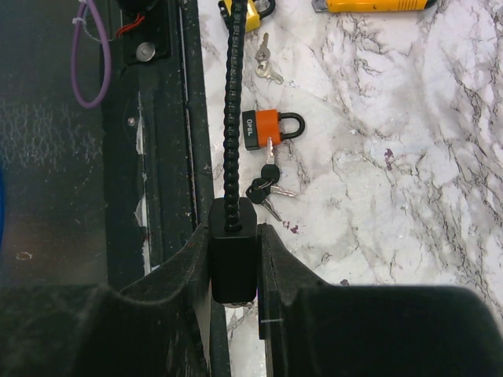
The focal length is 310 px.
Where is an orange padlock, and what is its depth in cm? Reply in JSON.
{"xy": [261, 125], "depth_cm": 35.9}
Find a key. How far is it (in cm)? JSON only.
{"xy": [264, 70], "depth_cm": 39.2}
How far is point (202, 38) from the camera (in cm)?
42.0
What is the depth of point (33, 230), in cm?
43.4
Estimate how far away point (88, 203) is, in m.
0.420
